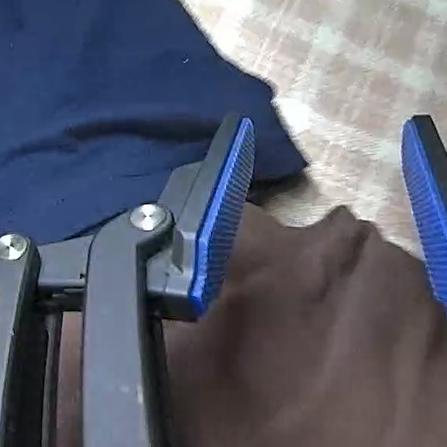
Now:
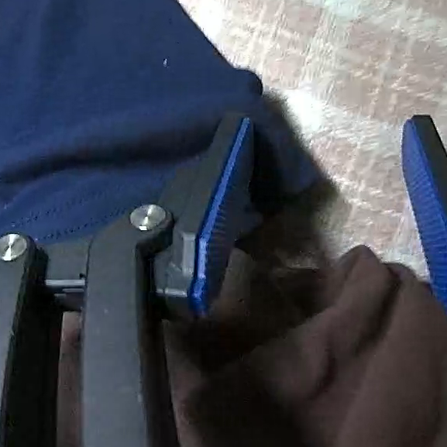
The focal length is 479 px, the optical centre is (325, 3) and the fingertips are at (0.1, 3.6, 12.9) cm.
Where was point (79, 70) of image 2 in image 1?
[94, 68]
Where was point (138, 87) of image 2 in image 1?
[149, 86]
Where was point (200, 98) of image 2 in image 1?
[207, 99]
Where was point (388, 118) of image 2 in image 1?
[353, 124]
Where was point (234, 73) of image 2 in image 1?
[242, 79]
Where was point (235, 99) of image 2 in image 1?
[238, 101]
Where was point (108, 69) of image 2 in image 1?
[123, 69]
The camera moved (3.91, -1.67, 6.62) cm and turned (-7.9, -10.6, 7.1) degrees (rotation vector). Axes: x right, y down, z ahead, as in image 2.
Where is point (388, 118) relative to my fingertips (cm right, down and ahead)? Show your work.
Match in image 1: (353, 124)
Lens distortion: small
With the camera's turn undone = (353, 124) rotated by (7.9, 10.6, -7.1) degrees = (453, 48)
Disparity in y = 48 - 118 = -70 px
Pixels from centre = 48 - 3 = 45 px
Depth = (focal length · move down - pixels from centre · move ahead) / disparity = (479 · (-1.67) - 45 · 6.62) / (-70) = (-799.93 - 297.9) / (-70) = -1097.83 / (-70) = 15.7 cm
Right of the camera = (x - centre x) · depth / focal length = (388 - 325) · 15.7 / 479 = 2.1 cm
Down from the camera = (y - centre y) · depth / focal length = (118 - 3) · 15.7 / 479 = 3.8 cm
Offset = (right, down, depth) - fingertips = (2.1, 3.8, 15.7) - (0.1, 3.6, 12.9) = (2.0, 0.2, 2.8) cm
Between the fingers? no
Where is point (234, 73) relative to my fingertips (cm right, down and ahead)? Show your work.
Match in image 1: (242, 79)
Lens distortion: small
With the camera's turn undone = (242, 79) rotated by (7.9, 10.6, -7.1) degrees = (338, 16)
Disparity in x = 338 - 234 = 104 px
Pixels from centre = 338 - 325 = 13 px
Depth = (focal length · move right - pixels from centre · move ahead) / disparity = (479 · 3.91 - 13 · 6.62) / 104 = (1872.89 - 86.06) / 104 = 1786.83 / 104 = 17.2 cm
Right of the camera = (x - centre x) · depth / focal length = (234 - 325) · 17.2 / 479 = -3.3 cm
Down from the camera = (y - centre y) · depth / focal length = (73 - 3) · 17.2 / 479 = 2.5 cm
Offset = (right, down, depth) - fingertips = (-3.3, 2.5, 17.2) - (0.1, 3.6, 12.9) = (-3.4, -1.1, 4.3) cm
Between the fingers? no
